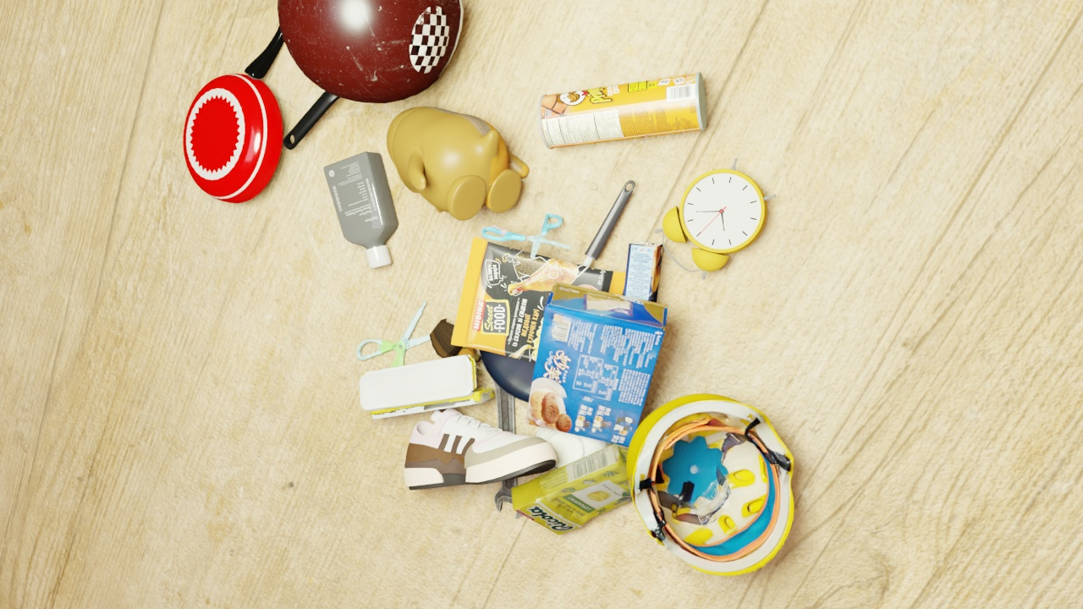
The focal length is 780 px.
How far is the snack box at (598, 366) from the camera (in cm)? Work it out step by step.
Opposite edges: (612, 294), (580, 436)
Real span across the line of sight ≈ 19.6 cm
Apparent span = √((612 - 580)² + (436 - 294)²) = 146 px
Depth = focal length · real span / apparent span = 780 · 19.6 / 146 = 104.7 cm
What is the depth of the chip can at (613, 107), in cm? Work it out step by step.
Opposite edges: (540, 124), (706, 100)
Real span across the line of sight ≈ 22.6 cm
Apparent span = √((706 - 540)² + (124 - 100)²) = 168 px
Depth = focal length · real span / apparent span = 780 · 22.6 / 168 = 104.9 cm
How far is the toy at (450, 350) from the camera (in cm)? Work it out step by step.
Opposite edges: (440, 320), (477, 362)
Real span across the line of sight ≈ 8.5 cm
Apparent span = √((477 - 440)² + (362 - 320)²) = 56 px
Depth = focal length · real span / apparent span = 780 · 8.5 / 56 = 118.4 cm
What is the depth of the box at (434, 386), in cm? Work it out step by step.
Opposite edges: (359, 399), (477, 378)
Real span across the line of sight ≈ 18.5 cm
Apparent span = √((477 - 359)² + (399 - 378)²) = 120 px
Depth = focal length · real span / apparent span = 780 · 18.5 / 120 = 120.2 cm
